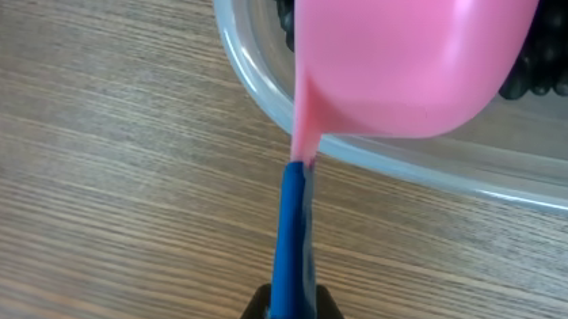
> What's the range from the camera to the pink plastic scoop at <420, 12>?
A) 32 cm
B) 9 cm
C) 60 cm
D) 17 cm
B)
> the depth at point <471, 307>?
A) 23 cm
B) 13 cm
A)
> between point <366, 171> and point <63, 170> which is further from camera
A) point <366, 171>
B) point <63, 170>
B)
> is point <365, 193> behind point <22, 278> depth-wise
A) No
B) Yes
A)
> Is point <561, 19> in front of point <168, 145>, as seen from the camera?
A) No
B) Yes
B)
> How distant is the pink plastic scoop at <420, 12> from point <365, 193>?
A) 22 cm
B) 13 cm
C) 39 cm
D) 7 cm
B)
